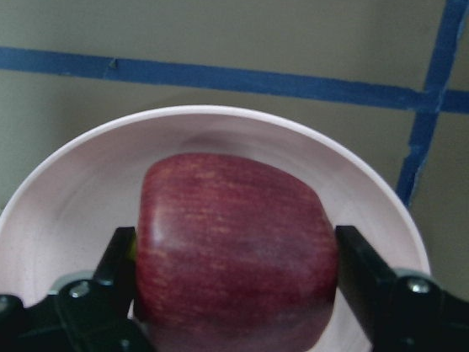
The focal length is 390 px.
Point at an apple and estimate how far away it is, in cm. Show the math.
Pixel: (237, 250)
Endpoints: (137, 252), (337, 252)
Size in pixels = 337 - 137 = 200 px
Actual size ~ 6.7 cm
Depth = focal length * actual size / size in pixels = 390 * 6.7 / 200 = 13.1 cm
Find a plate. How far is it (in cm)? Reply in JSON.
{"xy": [58, 221], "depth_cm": 17.8}
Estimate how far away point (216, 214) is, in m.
0.12
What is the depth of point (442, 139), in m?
0.17
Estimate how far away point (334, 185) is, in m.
0.16
